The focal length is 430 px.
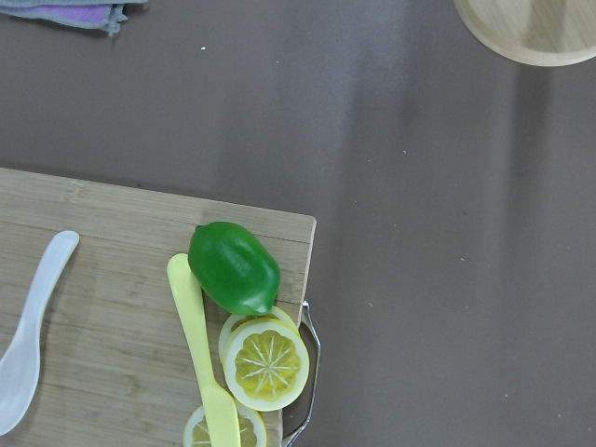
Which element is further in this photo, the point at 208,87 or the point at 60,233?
the point at 208,87

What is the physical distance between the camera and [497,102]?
0.330 meters

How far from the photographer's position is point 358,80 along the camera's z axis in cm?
33.9

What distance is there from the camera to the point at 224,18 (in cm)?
35.0

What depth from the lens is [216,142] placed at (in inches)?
13.41

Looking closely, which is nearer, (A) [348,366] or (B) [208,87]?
(A) [348,366]

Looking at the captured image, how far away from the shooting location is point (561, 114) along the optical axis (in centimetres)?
32.7

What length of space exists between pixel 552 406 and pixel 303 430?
0.180 m

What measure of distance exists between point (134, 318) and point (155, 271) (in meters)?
0.037

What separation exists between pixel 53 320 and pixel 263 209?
0.175m

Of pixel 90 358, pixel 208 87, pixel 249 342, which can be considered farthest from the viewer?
pixel 208 87

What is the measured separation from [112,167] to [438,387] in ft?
0.989

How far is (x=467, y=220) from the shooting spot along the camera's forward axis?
324 millimetres

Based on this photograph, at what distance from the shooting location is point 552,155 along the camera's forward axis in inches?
12.76

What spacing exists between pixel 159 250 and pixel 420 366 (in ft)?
0.688

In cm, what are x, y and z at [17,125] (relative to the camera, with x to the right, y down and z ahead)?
(-23.1, -7.9, 35.2)

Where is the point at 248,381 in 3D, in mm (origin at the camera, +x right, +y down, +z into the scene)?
(-34, 107, 290)

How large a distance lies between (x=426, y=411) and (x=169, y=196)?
0.246 meters

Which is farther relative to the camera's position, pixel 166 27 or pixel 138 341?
pixel 166 27

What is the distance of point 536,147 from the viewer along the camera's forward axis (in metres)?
0.325

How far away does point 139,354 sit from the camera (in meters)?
0.311

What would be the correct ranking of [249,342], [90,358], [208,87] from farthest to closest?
[208,87]
[90,358]
[249,342]

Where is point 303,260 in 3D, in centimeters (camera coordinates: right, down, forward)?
(0.3, 2.8, 31.2)
